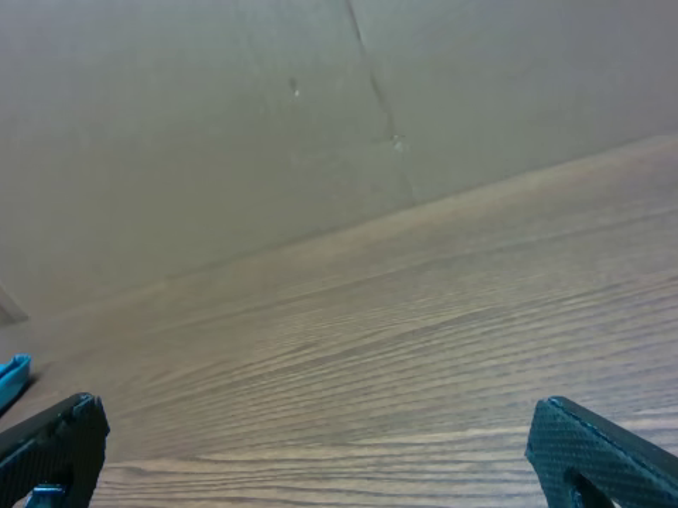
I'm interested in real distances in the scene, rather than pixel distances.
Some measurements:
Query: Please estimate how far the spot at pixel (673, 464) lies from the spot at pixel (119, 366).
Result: roughly 0.617 m
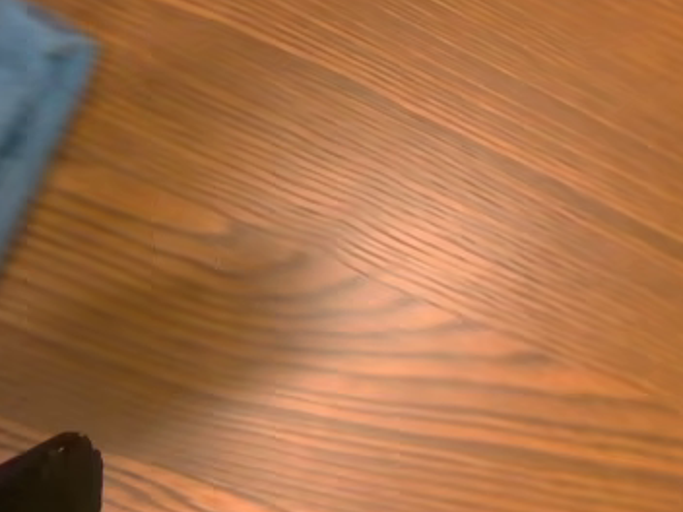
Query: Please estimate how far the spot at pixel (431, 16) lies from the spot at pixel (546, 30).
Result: roughly 0.066 m
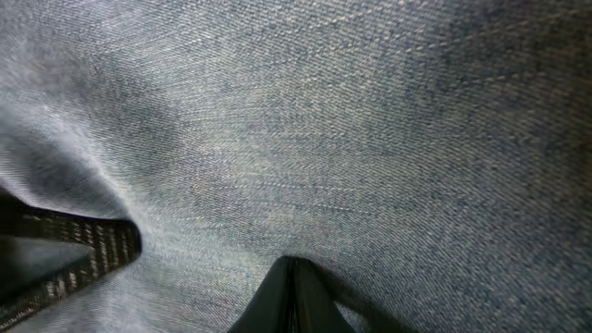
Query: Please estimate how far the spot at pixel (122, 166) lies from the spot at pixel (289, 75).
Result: roughly 0.066 m
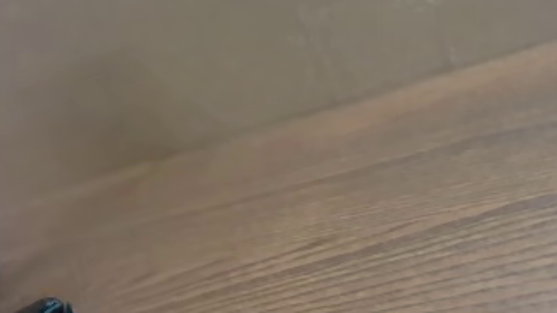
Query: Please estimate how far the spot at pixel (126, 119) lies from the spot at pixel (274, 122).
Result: roughly 0.217 m
